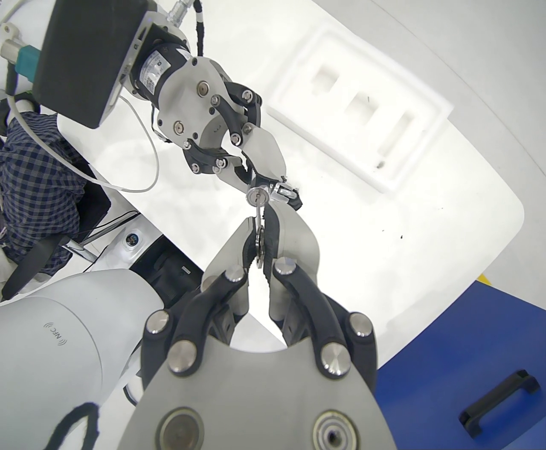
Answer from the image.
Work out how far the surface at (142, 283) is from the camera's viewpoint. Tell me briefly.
Estimated at 455 mm.

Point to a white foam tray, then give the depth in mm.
(362, 115), 389 mm

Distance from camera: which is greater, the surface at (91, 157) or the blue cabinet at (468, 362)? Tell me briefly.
My answer is the surface at (91, 157).

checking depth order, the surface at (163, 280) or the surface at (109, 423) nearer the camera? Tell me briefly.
The surface at (163, 280) is closest.

